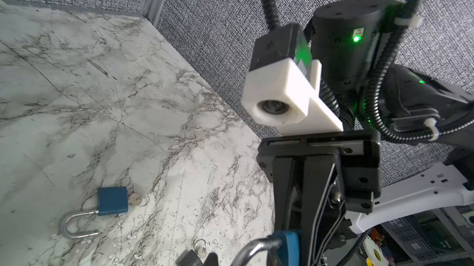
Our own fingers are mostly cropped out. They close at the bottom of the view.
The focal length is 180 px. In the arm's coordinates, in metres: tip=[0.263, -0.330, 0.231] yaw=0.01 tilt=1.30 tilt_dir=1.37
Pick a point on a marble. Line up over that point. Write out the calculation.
Marble: at (94, 109)
Where the gripper would land: (239, 263)
Offset right in the image ≈ -0.157 m
Offset up in the image ≈ 0.257 m
Image right, in the arm's axes = (cos(yaw), sin(yaw)) = (cos(0.01), sin(0.01)) = (1.000, 0.010)
Image up, in the arm's axes = (-sin(yaw), cos(yaw)) = (-0.010, 1.000)
Move = offset right × image right + offset up × image up = -0.157 × (1.000, 0.010) + 0.257 × (-0.010, 1.000) = (-0.160, 0.255) m
New position = tip + move = (0.263, -0.330) + (-0.160, 0.255) = (0.103, -0.075) m
Length of the move = √((-0.160)² + 0.255²) = 0.301 m
Lined up before moving (within 0.02 m)? 0.301 ≥ 0.02, so no
